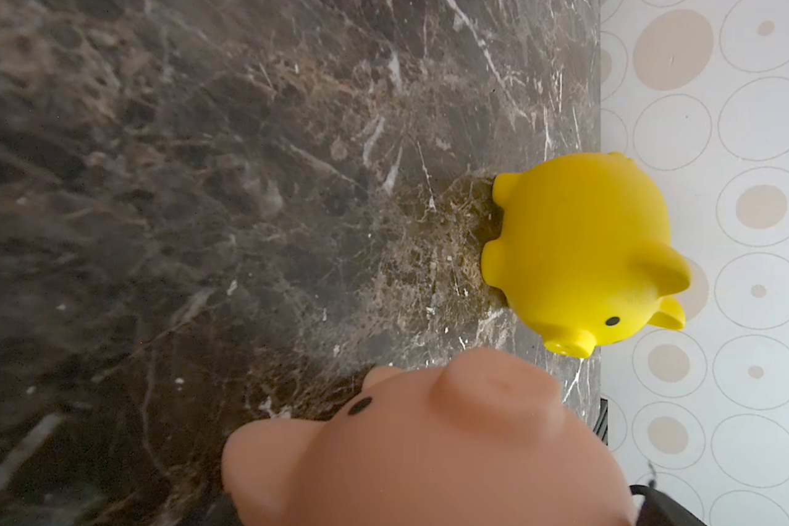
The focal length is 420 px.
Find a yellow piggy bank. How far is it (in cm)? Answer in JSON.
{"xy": [589, 273], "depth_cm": 22.0}
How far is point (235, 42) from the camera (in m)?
0.117
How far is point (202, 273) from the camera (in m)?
0.110
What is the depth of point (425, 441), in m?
0.092
